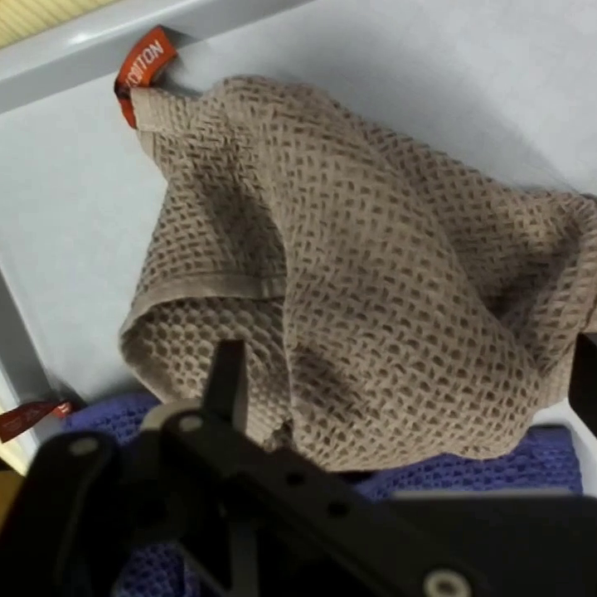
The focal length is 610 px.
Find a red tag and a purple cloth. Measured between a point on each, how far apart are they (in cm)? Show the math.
Red tag: pixel (152, 55), depth ≈ 22.0 cm
Purple cloth: pixel (539, 465), depth ≈ 24.2 cm
Difference across the image ≈ 21.6 cm
Depth difference = 24.2 − 22.0 = 2.2 cm
Total distance = √(difference across the image² + depth difference²) = √(21.6² + 2.2²) = 21.7 cm
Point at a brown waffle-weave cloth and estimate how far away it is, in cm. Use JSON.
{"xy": [410, 280], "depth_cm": 16.1}
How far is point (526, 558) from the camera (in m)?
0.08
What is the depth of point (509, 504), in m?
0.09
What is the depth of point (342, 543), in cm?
7.5
